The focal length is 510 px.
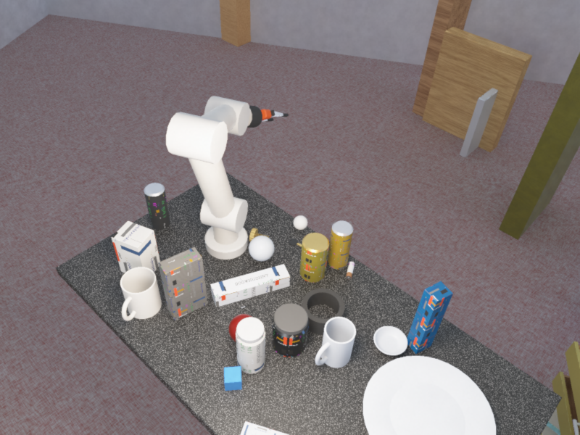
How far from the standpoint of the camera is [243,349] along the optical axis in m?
1.052

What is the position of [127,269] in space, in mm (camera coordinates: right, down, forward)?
(-409, 130, 1292)

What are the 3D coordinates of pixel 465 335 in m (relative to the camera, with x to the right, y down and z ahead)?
(0.416, 0.279, 1.215)

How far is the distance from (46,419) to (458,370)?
158.1 cm

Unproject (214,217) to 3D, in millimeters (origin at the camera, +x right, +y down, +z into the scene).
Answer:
(-186, -1, 1272)

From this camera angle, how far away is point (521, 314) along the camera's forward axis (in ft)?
7.786

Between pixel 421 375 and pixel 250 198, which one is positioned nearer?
pixel 421 375

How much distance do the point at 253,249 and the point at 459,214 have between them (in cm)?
184.1

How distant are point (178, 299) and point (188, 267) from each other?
3.91 inches

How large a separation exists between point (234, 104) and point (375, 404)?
78.8 cm

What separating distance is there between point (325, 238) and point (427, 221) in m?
1.675

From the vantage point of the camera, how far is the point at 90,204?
2789 millimetres

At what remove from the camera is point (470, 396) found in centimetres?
109.2

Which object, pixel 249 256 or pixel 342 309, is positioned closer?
pixel 342 309

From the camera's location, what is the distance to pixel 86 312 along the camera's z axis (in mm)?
2290

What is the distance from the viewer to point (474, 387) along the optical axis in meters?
1.103

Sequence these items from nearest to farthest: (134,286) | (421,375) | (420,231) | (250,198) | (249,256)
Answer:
(421,375) → (134,286) → (249,256) → (250,198) → (420,231)

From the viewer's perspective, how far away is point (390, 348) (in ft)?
3.863

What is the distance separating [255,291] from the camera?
4.132 feet

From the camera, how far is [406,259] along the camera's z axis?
2590mm

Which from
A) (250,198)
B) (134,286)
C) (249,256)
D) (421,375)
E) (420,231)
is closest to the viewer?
(421,375)

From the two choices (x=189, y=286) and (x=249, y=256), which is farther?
(x=249, y=256)

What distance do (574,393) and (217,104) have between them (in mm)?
1441
